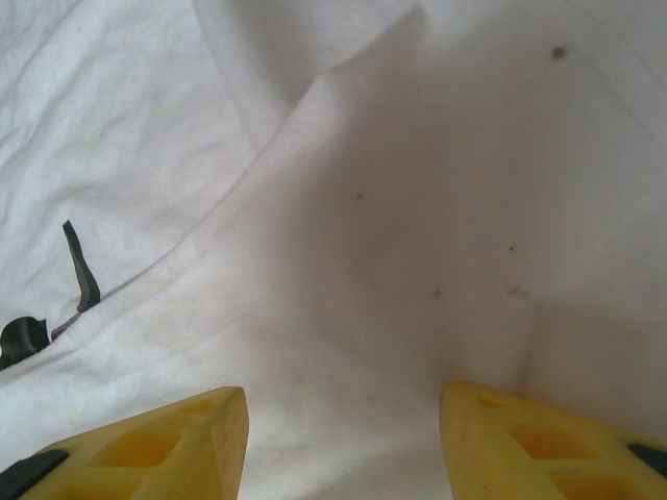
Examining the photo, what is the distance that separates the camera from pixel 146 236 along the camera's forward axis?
0.507ft

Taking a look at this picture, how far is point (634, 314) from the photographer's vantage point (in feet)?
0.27

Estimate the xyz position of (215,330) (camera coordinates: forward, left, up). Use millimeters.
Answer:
(137, 39, -25)

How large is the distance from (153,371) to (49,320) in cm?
7.7

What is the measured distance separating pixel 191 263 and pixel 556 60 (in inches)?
4.73

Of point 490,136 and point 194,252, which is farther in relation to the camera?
point 194,252

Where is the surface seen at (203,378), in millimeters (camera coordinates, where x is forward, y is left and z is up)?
(139, 44, -42)

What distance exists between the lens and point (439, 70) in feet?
0.33

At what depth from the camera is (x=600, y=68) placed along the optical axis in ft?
0.27

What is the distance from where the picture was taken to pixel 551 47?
88mm

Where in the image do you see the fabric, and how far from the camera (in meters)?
(365,208), 0.110 meters

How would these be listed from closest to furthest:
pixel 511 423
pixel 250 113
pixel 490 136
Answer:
pixel 511 423, pixel 490 136, pixel 250 113

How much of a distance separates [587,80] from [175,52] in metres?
0.13

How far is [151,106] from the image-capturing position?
6.03 inches

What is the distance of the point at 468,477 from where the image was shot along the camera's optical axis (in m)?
0.07

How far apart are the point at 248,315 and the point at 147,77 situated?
10.0cm

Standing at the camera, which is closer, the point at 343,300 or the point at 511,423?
the point at 511,423

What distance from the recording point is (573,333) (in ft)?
0.28
